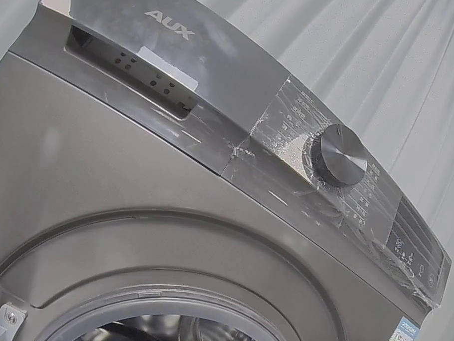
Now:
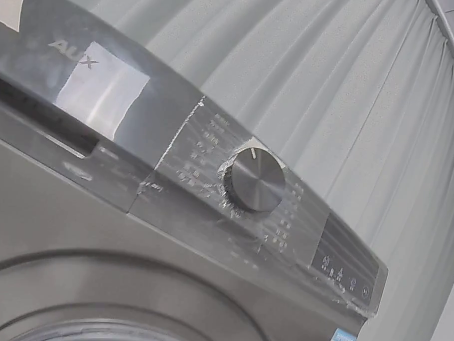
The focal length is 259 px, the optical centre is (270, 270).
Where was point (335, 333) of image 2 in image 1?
[400, 322]
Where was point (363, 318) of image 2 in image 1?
[428, 307]
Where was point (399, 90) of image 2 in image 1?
[447, 90]
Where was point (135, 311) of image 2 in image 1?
[215, 279]
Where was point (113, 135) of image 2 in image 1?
[212, 99]
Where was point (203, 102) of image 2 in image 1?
[290, 79]
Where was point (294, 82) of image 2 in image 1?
[346, 81]
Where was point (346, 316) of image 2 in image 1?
[413, 303]
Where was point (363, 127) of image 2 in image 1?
[413, 127]
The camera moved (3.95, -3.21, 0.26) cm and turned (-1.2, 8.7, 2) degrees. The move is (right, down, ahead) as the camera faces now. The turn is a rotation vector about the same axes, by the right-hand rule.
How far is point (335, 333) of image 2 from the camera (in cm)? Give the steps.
In image 1: (400, 322)
Lens distortion: too large to triangulate
Depth by eye ≈ 36.4 cm
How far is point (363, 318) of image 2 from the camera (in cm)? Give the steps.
In image 1: (428, 307)
Lens distortion: too large to triangulate
Depth by eye ≈ 39.1 cm
